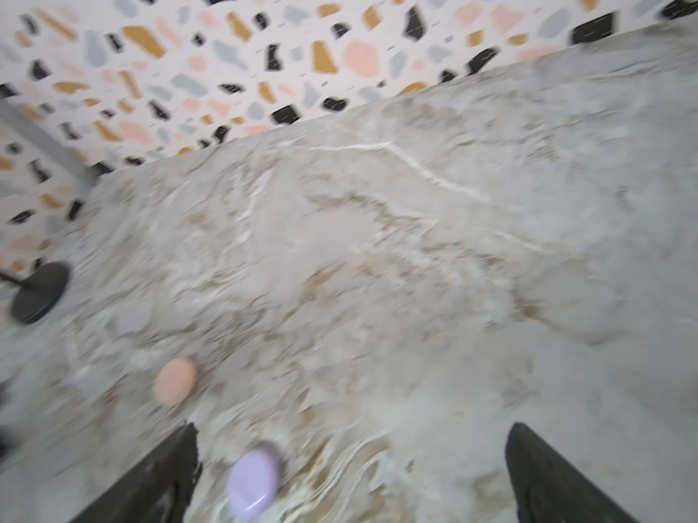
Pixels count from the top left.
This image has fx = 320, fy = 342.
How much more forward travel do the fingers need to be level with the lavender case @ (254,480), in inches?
approx. 4.5 inches
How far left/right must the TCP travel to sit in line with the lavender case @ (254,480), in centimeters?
8.9 centimeters left
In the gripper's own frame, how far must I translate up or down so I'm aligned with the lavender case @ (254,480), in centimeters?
21.6 centimeters down
